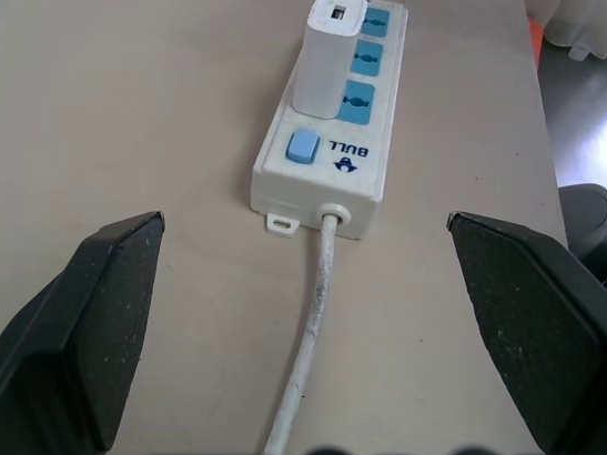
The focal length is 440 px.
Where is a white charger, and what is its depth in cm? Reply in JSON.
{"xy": [330, 51], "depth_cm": 18.0}
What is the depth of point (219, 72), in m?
0.277
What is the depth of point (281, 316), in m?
0.186
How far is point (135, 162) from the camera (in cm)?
23.0
